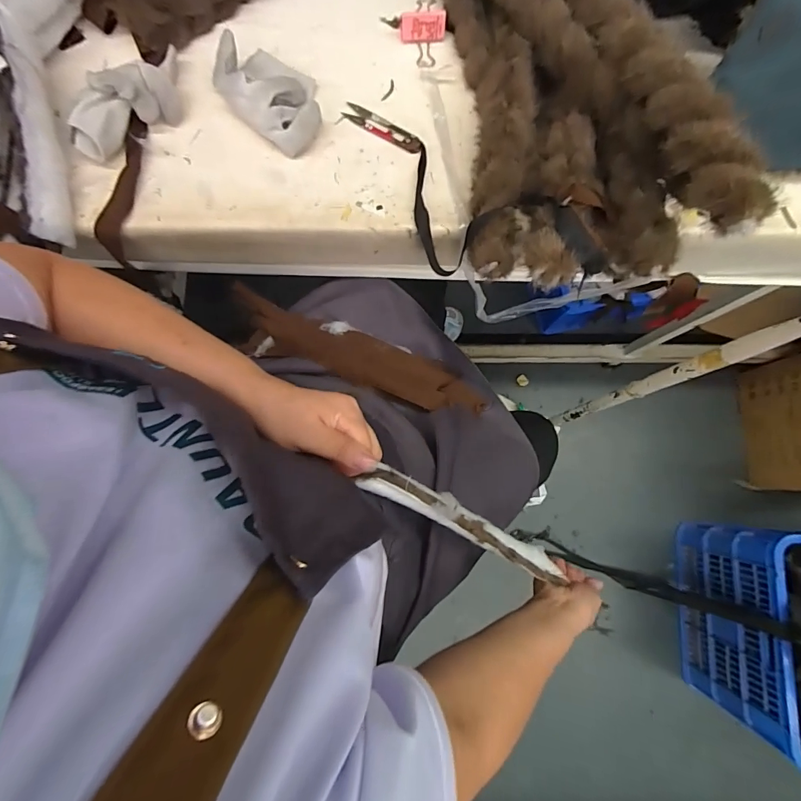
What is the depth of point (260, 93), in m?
0.437
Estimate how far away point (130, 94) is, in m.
0.435
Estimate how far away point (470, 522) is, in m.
0.417
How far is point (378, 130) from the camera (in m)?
0.469
